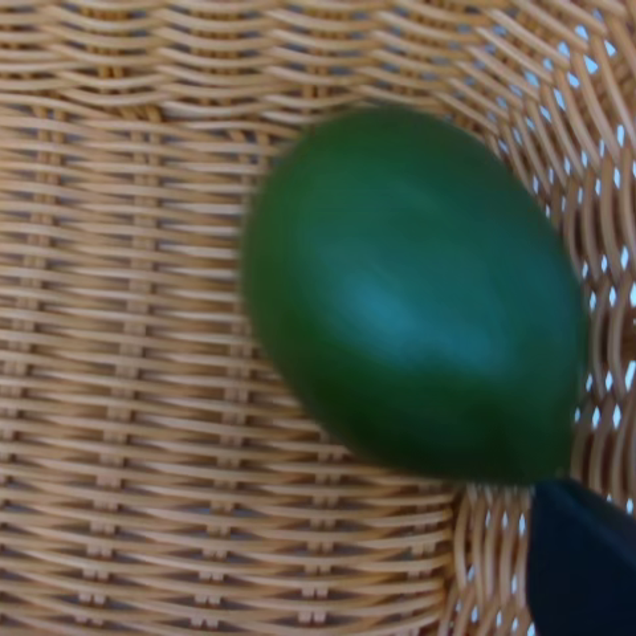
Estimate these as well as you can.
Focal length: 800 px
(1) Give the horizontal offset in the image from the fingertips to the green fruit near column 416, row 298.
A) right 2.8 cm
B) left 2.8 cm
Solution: A)
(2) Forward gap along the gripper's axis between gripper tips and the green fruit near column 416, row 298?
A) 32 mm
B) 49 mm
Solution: A)
